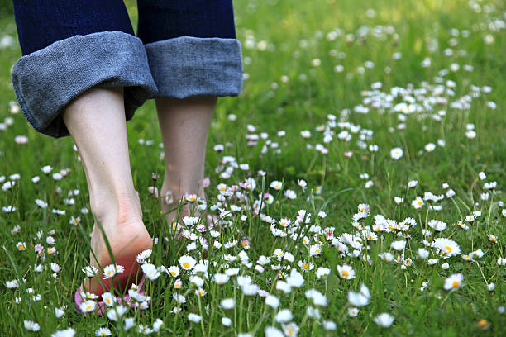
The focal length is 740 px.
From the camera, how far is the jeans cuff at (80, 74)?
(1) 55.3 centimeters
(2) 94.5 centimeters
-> (2) 94.5 centimeters
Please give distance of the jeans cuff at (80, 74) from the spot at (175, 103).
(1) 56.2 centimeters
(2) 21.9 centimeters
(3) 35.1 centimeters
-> (2) 21.9 centimeters
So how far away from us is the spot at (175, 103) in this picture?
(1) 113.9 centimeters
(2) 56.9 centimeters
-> (1) 113.9 centimeters
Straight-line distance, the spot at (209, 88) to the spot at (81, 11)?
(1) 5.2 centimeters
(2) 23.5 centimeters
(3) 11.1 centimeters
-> (2) 23.5 centimeters
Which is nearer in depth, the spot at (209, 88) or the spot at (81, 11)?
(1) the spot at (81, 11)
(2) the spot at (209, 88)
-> (1) the spot at (81, 11)
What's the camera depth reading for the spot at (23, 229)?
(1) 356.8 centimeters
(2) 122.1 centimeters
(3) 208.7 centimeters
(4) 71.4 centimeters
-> (2) 122.1 centimeters
